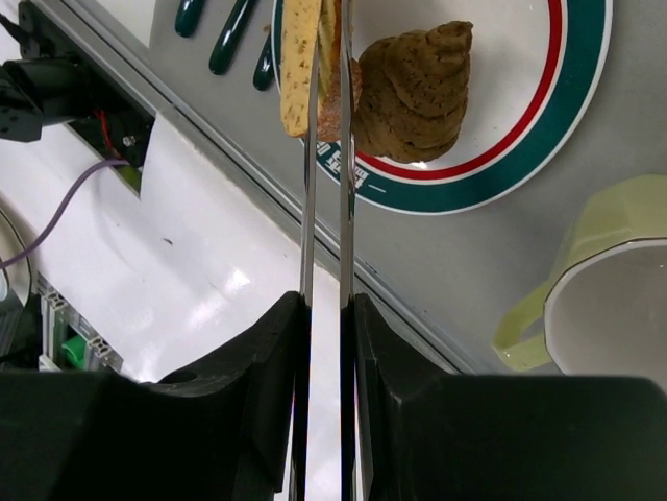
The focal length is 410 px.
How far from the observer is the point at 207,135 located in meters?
0.38

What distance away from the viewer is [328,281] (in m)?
0.38

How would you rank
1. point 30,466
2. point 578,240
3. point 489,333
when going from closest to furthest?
1. point 30,466
2. point 578,240
3. point 489,333

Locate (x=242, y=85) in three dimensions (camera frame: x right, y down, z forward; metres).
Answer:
(-0.082, -0.132, 0.331)

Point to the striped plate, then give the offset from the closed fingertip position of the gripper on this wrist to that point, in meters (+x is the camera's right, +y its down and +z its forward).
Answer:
[542,135], offset (0.117, -0.082, 0.078)

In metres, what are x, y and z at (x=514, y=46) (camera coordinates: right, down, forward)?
(0.095, -0.111, 0.224)

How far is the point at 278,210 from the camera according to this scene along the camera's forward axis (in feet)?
1.24

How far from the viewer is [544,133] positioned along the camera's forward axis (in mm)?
226

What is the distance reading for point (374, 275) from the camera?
347 millimetres

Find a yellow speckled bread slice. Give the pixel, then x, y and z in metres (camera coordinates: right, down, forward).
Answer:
(301,58), at (-0.020, -0.094, 0.203)

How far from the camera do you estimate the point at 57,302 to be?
0.72m

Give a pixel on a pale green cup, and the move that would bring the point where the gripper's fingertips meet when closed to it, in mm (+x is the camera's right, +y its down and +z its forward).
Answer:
(599, 304), offset (125, 7, 39)

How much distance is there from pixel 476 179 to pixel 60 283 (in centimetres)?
73.9

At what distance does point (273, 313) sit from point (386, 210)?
206 mm

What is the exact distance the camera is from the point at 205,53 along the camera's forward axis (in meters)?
0.34

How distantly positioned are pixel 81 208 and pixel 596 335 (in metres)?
0.61

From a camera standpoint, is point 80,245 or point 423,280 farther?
point 80,245

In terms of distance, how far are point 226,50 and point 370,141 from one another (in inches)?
6.38

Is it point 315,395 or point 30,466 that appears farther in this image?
point 315,395

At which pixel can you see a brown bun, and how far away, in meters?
[416,88], 0.202 meters

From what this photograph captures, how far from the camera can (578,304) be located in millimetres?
176
